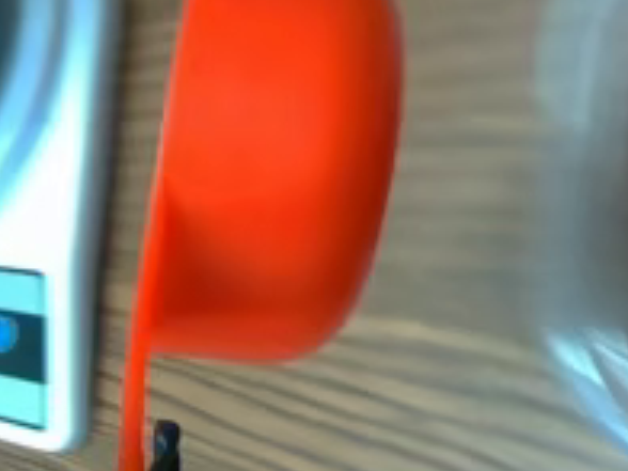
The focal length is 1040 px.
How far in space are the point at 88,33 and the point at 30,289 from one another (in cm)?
9.1

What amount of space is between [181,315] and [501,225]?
0.170 metres

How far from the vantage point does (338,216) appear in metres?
0.129

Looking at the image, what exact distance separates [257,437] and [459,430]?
0.066 metres

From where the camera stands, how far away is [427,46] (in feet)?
0.985

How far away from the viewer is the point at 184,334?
130 mm

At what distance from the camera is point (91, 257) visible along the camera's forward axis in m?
0.352

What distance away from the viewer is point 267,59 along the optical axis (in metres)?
0.125

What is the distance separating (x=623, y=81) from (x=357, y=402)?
0.436 feet

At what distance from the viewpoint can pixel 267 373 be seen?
32.2cm

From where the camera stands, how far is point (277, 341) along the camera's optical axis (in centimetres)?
13.6

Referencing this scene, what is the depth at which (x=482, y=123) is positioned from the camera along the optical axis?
0.952 feet

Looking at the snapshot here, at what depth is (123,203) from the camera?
359 mm

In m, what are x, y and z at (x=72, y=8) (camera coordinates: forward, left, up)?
(0.345, 0.083, 0.078)

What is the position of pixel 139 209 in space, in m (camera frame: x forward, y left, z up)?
(0.355, 0.061, 0.009)

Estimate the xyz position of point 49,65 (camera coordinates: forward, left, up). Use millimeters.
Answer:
(341, 90, 57)
